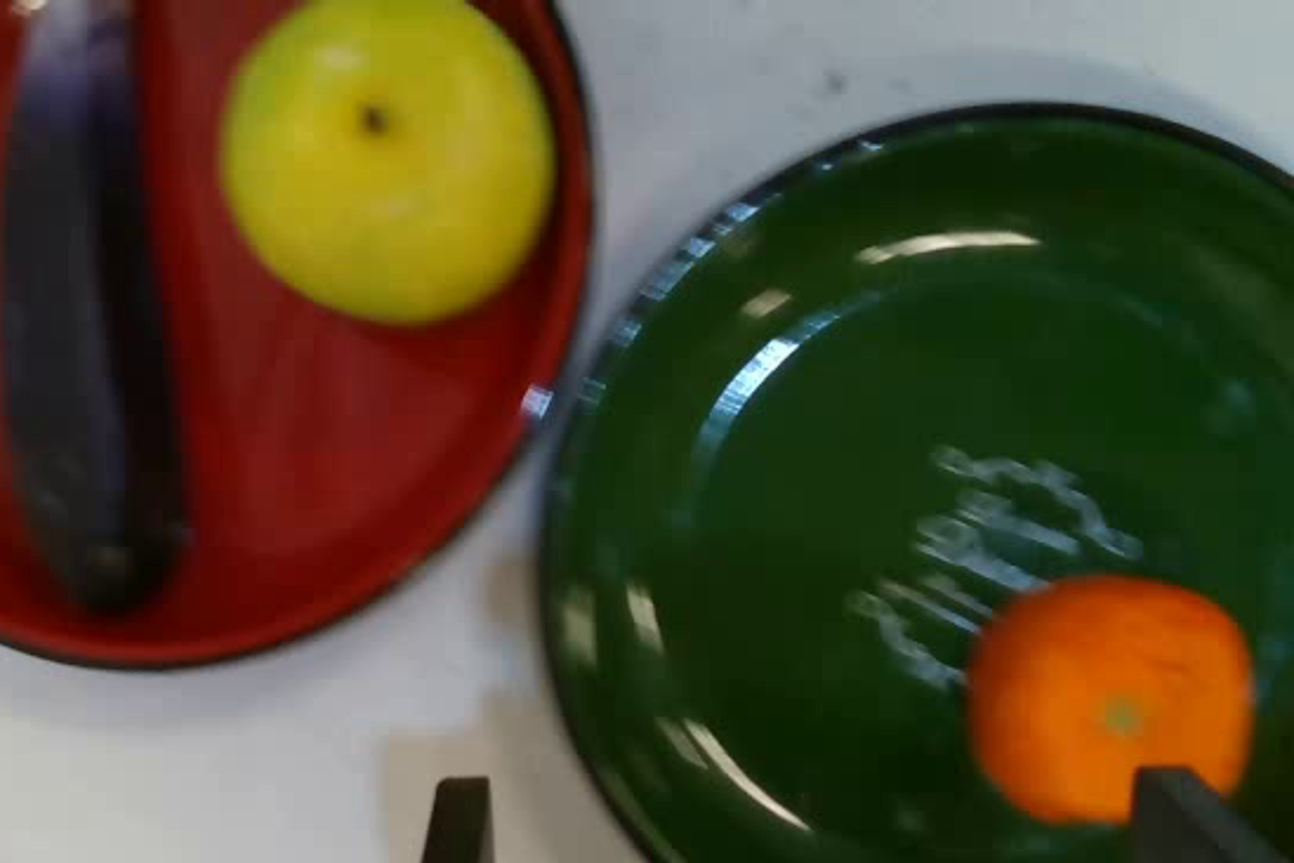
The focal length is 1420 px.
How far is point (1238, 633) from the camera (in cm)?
33.4
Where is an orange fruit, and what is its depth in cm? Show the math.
Pixel: (1106, 694)
Opposite edges: (1112, 576), (1112, 824)
Span in pixels = 824 - 576 = 248 px
Real span ≈ 5.9 cm
Depth = focal length · real span / span in pixels = 1420 · 5.9 / 248 = 33.8 cm
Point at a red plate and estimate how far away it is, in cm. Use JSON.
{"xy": [328, 496], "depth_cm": 41.6}
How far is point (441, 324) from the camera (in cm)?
41.2
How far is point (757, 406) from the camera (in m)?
0.392
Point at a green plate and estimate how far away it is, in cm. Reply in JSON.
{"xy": [778, 470], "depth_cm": 39.1}
